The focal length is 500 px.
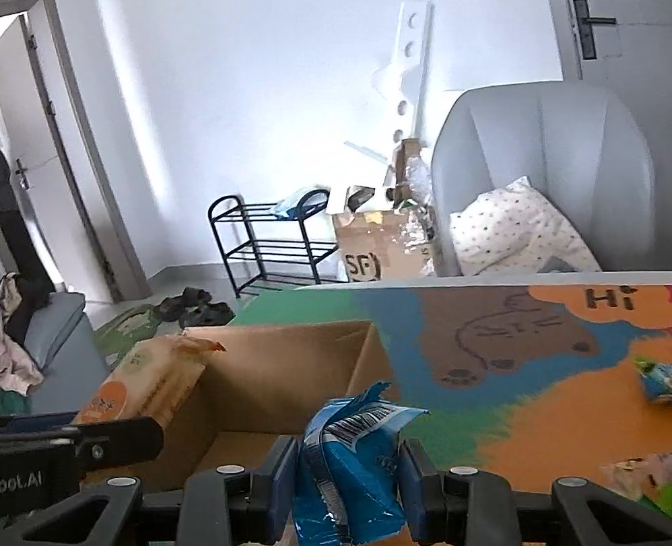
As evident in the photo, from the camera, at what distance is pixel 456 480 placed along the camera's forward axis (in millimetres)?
93

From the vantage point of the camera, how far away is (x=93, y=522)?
0.074 m

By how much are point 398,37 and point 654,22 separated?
3.226 ft

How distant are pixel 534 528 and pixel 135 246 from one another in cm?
309.3

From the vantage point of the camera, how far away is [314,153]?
2.240 m

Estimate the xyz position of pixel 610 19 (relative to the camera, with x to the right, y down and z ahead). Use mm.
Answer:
(964, -944, 1452)

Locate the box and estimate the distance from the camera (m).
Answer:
[297,369], 0.351 m

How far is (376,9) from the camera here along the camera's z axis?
182.2 cm

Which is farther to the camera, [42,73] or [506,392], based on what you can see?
[42,73]

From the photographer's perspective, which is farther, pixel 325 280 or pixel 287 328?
pixel 325 280

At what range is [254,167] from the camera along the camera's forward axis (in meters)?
2.420

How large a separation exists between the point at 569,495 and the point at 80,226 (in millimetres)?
3214

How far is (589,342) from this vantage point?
1.323 feet

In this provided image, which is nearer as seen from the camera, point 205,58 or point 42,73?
point 205,58

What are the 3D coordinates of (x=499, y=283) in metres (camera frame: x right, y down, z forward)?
(0.182, 0.009, 0.544)

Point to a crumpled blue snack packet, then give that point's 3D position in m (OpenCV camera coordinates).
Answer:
[347,476], at (0.003, 0.051, 0.119)

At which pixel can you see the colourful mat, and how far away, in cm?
(573, 409), 33.6 cm

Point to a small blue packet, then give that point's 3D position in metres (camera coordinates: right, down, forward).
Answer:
(664, 382), at (0.231, 0.072, 0.294)

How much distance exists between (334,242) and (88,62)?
1.807m

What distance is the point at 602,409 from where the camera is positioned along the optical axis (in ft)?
1.075

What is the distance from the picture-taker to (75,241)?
2.937 meters
